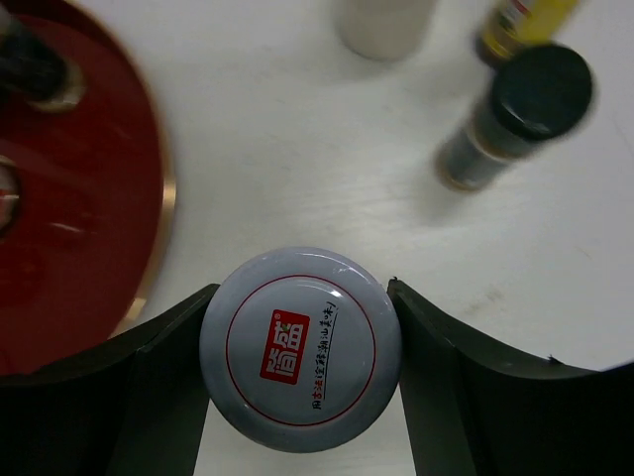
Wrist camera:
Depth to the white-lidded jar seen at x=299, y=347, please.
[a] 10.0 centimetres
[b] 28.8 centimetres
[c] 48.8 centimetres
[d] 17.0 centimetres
a
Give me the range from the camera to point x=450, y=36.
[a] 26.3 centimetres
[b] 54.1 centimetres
a
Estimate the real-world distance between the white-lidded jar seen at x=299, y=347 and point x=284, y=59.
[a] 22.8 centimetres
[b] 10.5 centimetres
a
